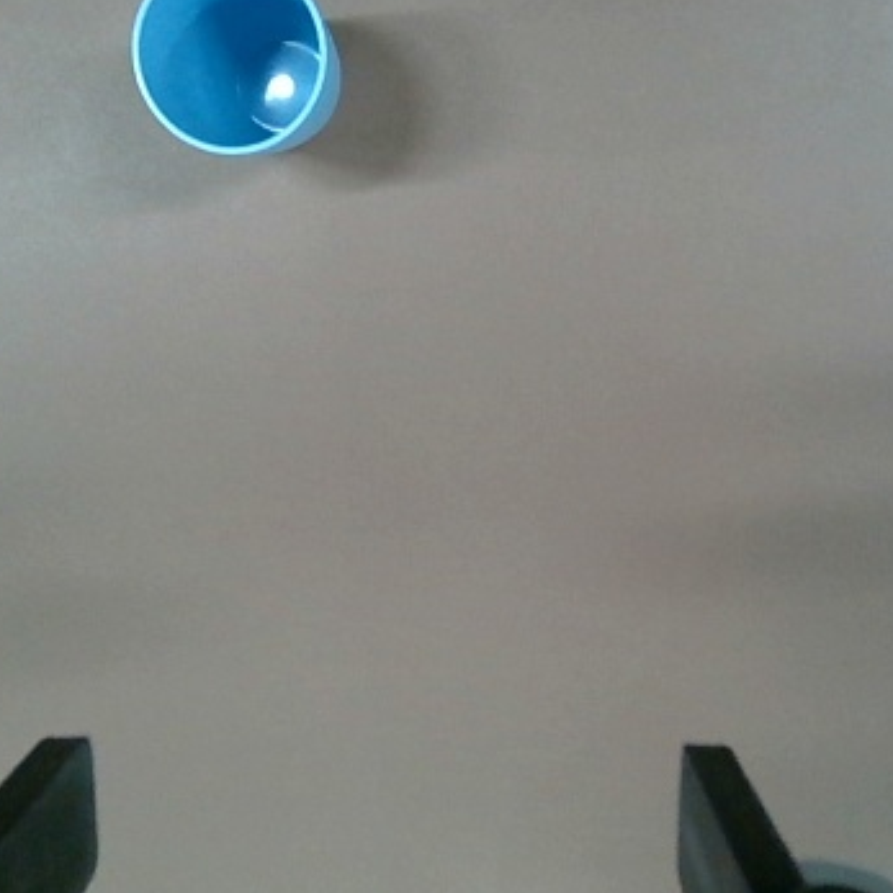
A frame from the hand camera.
Check whether the brighter blue cup @ (235,60) sits less than 11 in away from the jaw tips. Answer: no
